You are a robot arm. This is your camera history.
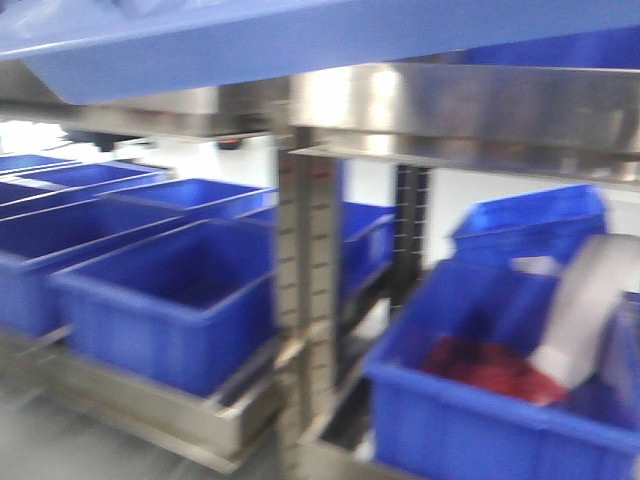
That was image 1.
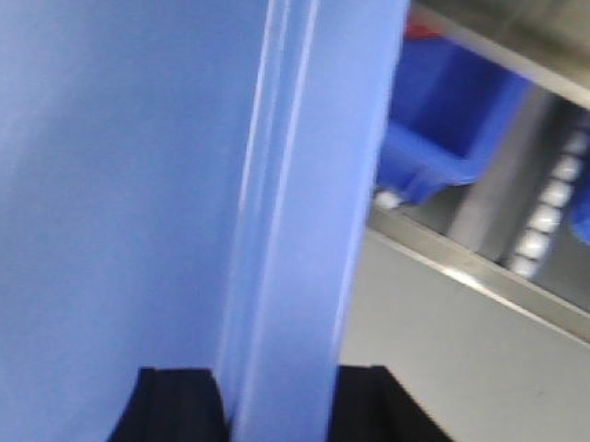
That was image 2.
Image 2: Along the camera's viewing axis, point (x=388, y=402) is 3.9 inches out.
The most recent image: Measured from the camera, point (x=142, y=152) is 6.0 inches away.
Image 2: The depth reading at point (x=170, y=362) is 5.9 inches.
